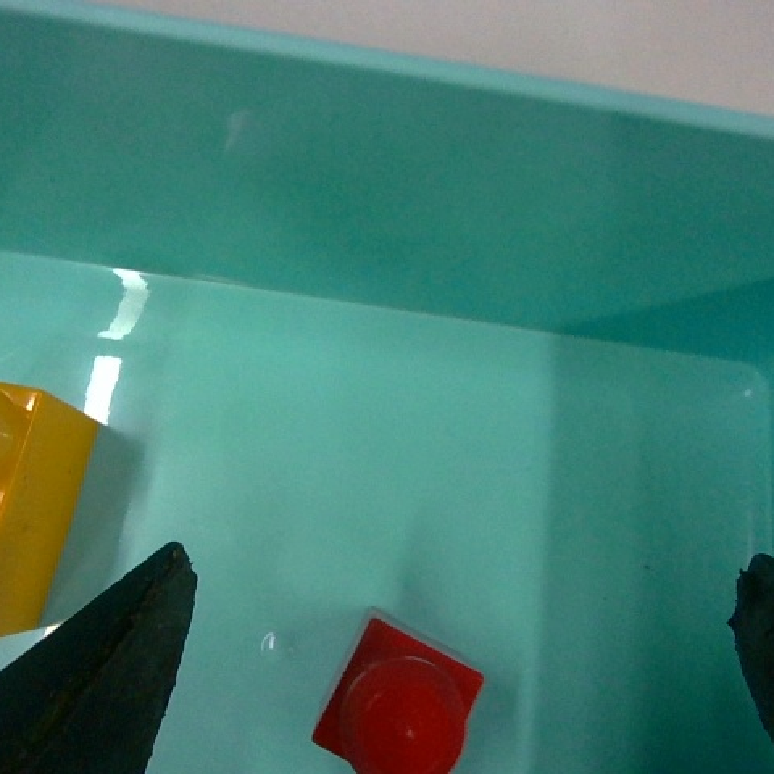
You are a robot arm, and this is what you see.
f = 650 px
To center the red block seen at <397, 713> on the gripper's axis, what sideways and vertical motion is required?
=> left: 1 cm and down: 5 cm
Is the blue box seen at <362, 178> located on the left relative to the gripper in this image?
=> yes
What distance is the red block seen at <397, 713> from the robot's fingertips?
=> approx. 5 cm
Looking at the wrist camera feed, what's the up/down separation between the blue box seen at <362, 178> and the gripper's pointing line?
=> up: 4 cm
